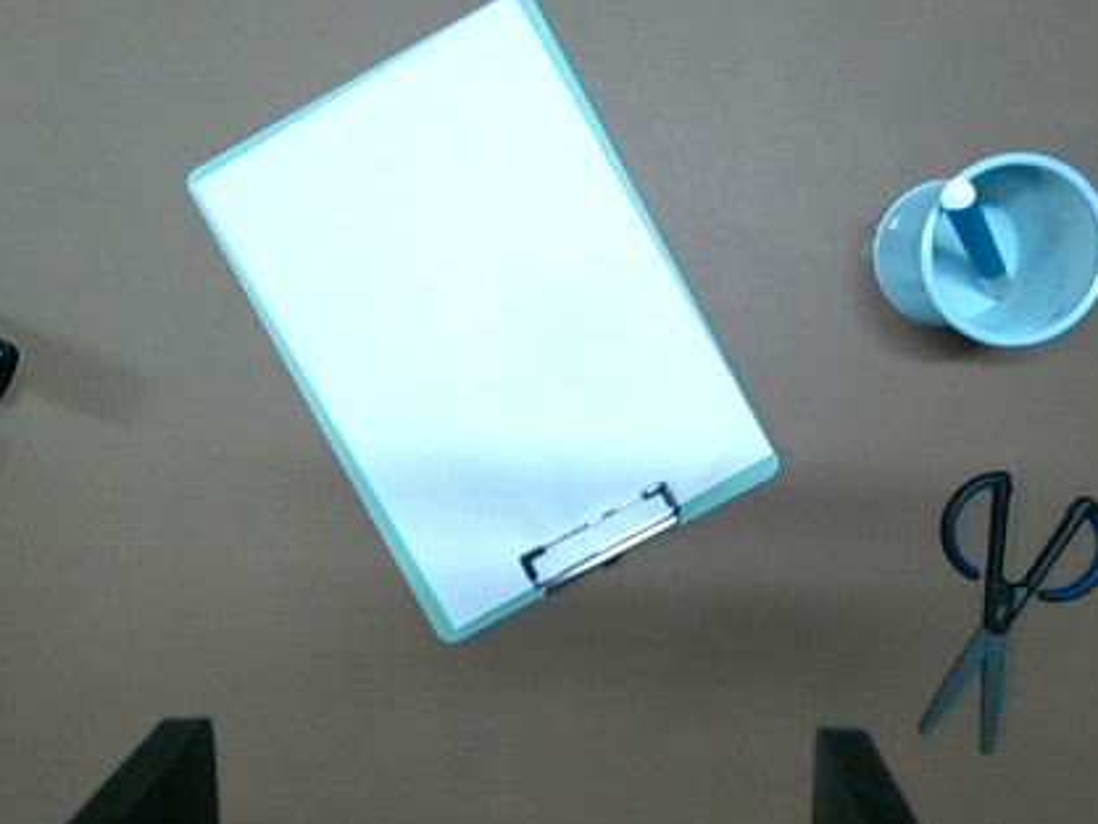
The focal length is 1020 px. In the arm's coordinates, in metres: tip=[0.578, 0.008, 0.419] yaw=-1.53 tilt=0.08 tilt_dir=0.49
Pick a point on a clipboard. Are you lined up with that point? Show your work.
Clipboard: pixel (454, 264)
Going straight down, the gripper lands at: (589, 451)
Error right in the image ≈ -0.076 m
Error up in the image ≈ 0.107 m
Image right, in the arm's axes = (cos(yaw), sin(yaw)) = (cos(-1.53), sin(-1.53)) = (0.041, -0.999)
Image up, in the arm's axes = (-sin(yaw), cos(yaw)) = (0.999, 0.041)
Move = error right × image right + error up × image up = -0.076 × (0.041, -0.999) + 0.107 × (0.999, 0.041) = (0.104, 0.080) m
Goal = tip + move = (0.578, 0.008) + (0.104, 0.080) = (0.682, 0.088) m
Length of the move = √(0.104² + 0.080²) = 0.131 m
Lined up (within 0.02 m)? 0.131 ≥ 0.02, so no
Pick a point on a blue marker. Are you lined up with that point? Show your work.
Blue marker: pixel (962, 206)
Going straight down, the gripper lands at: (589, 451)
Error right in the image ≈ 0.172 m
Error up in the image ≈ 0.122 m
Image right, in the arm's axes = (cos(yaw), sin(yaw)) = (cos(-1.53), sin(-1.53)) = (0.041, -0.999)
Image up, in the arm's axes = (-sin(yaw), cos(yaw)) = (0.999, 0.041)
Move = error right × image right + error up × image up = 0.172 × (0.041, -0.999) + 0.122 × (0.999, 0.041) = (0.129, -0.167) m
Goal = tip + move = (0.578, 0.008) + (0.129, -0.167) = (0.707, -0.159) m
Length of the move = √(0.129² + (-0.167)²) = 0.211 m
Lined up (within 0.02 m)? 0.211 ≥ 0.02, so no
